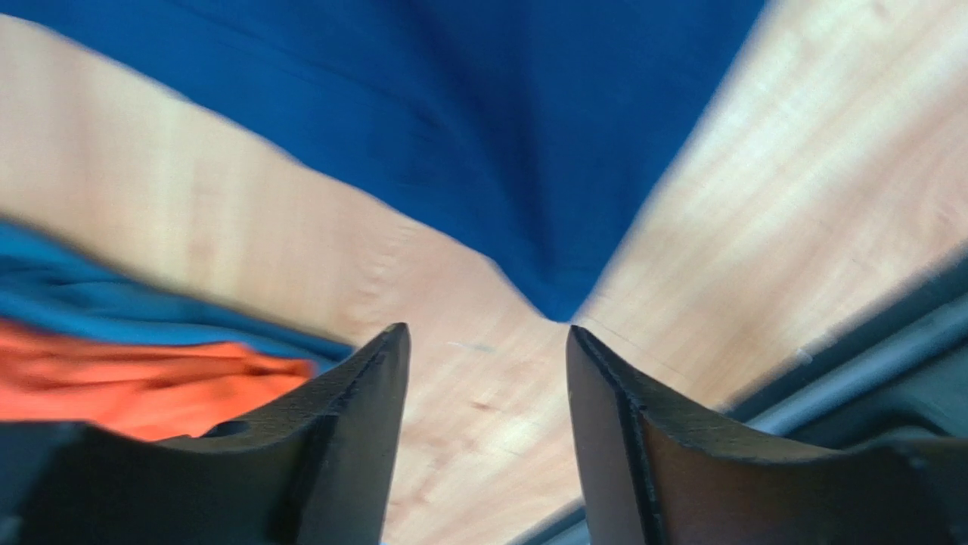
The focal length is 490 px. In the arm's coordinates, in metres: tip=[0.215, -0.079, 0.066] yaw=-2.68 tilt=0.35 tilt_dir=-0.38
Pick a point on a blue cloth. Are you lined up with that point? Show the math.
Blue cloth: pixel (65, 296)
Where the gripper would land: (524, 243)
Offset right in the picture ≈ -0.227 m
Offset up in the picture ≈ -0.048 m
Picture right, in the arm's axes = (cos(yaw), sin(yaw)) = (cos(-2.68), sin(-2.68)) = (-0.895, -0.445)
Picture up, in the arm's axes = (-sin(yaw), cos(yaw)) = (0.445, -0.895)
Move = offset right · picture right + offset up · picture up = -0.227 · (-0.895, -0.445) + (-0.048) · (0.445, -0.895) = (0.182, 0.144) m
New position = tip + move = (0.215, -0.079) + (0.182, 0.144) = (0.397, 0.065) m
Length of the move = √(0.182² + 0.144²) = 0.232 m
Lined up (within 0.02 m)? 0.232 ≥ 0.02, so no
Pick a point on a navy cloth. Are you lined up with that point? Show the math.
Navy cloth: pixel (502, 112)
Where the gripper would land: (524, 243)
Offset right in the picture ≈ -0.010 m
Offset up in the picture ≈ 0.051 m
Picture right, in the arm's axes = (cos(yaw), sin(yaw)) = (cos(-2.68), sin(-2.68)) = (-0.895, -0.445)
Picture up, in the arm's axes = (-sin(yaw), cos(yaw)) = (0.445, -0.895)
Move = offset right · picture right + offset up · picture up = -0.010 · (-0.895, -0.445) + 0.051 · (0.445, -0.895) = (0.032, -0.041) m
New position = tip + move = (0.215, -0.079) + (0.032, -0.041) = (0.247, -0.120) m
Length of the move = √(0.032² + (-0.041)²) = 0.052 m
Lined up (within 0.02 m)? 0.052 ≥ 0.02, so no
